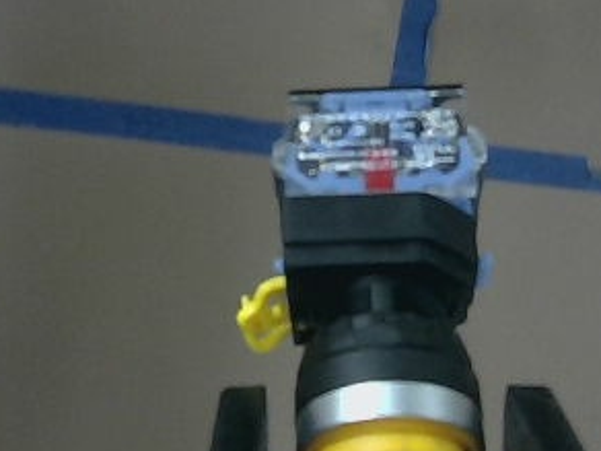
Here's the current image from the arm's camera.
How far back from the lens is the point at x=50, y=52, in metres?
Around 0.242m

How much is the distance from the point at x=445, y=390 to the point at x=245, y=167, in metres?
Around 0.127m

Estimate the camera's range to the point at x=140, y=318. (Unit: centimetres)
Around 26.3cm

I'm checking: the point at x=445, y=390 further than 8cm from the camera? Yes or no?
Yes

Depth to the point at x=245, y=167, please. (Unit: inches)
Around 10.0in

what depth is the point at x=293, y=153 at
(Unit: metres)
Around 0.162m

